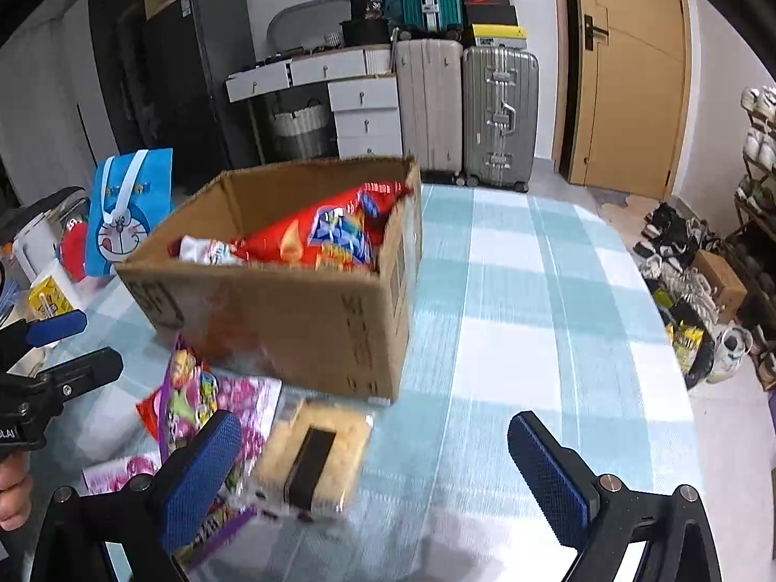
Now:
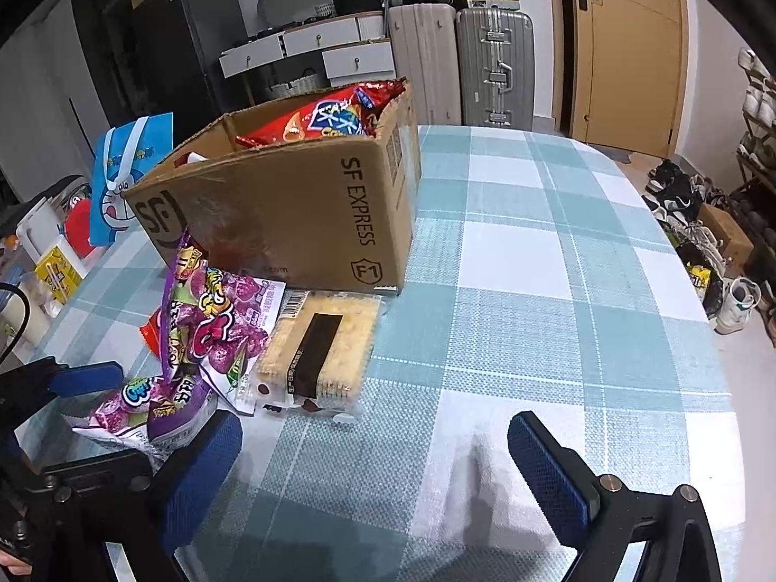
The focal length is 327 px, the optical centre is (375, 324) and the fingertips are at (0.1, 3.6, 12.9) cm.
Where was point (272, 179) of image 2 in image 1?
[270, 297]
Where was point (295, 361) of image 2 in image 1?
[291, 477]
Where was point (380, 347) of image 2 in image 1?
[372, 461]
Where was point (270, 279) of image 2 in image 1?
[267, 376]
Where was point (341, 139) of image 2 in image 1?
[343, 274]
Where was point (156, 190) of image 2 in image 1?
[150, 277]
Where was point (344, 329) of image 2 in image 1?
[337, 447]
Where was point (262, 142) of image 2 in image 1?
[259, 256]
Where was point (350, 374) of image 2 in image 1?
[342, 493]
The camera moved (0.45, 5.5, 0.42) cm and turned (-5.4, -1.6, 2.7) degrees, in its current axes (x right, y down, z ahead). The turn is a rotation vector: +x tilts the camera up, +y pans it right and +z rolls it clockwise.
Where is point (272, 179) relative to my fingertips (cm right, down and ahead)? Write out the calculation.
In image 1: (270, 297)
Lens distortion: too large to triangulate
Depth ≈ 16.6 cm
Right of the camera ≈ -5.9 cm
Down from the camera ≈ -8.3 cm
Offset = (right, down, depth) - fingertips = (-5.9, -8.3, 16.6) - (0.1, 3.6, 12.9) = (-6.0, -11.9, 3.7) cm
Would the fingertips close on that exact spot? no
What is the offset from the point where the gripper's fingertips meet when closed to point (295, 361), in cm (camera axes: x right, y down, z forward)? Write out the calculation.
In image 1: (291, 477)
Lens distortion: too large to triangulate
Depth ≈ 18.0 cm
Right of the camera = (x - centre x) × depth / focal length = (295 - 375) × 18.0 / 327 = -4.4 cm
Down from the camera = (y - centre y) × depth / focal length = (361 - 324) × 18.0 / 327 = 2.0 cm
Offset = (right, down, depth) - fingertips = (-4.4, 2.0, 18.0) - (0.1, 3.6, 12.9) = (-4.5, -1.6, 5.1) cm
Would the fingertips close on that exact spot? no
